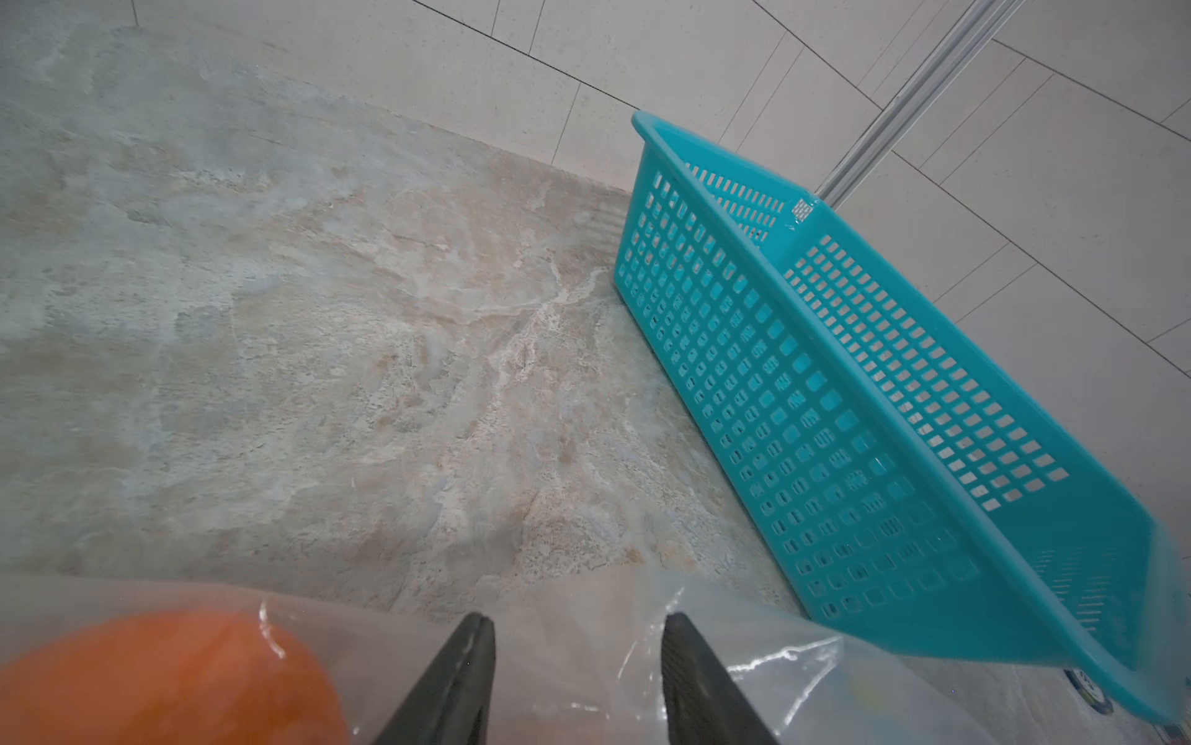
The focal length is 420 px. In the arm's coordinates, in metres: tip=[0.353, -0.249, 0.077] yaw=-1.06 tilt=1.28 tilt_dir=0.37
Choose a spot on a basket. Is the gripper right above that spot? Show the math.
Basket: at (957, 536)
Where the gripper would land: (490, 692)
Error right in the picture ≈ 0.133 m
Error up in the picture ≈ 0.037 m
Picture right, in the arm's axes = (cos(yaw), sin(yaw)) = (cos(-1.06), sin(-1.06)) = (0.489, -0.872)
Picture up, in the arm's axes = (-sin(yaw), cos(yaw)) = (0.872, 0.489)
Move = error right * picture right + error up * picture up = 0.133 * (0.489, -0.872) + 0.037 * (0.872, 0.489) = (0.097, -0.098) m
Target = tip + move = (0.353, -0.249) + (0.097, -0.098) = (0.450, -0.347) m
Distance to move = sqrt(0.097^2 + (-0.098)^2) = 0.138 m
Lined up (within 0.02 m)? 0.138 >= 0.02, so no
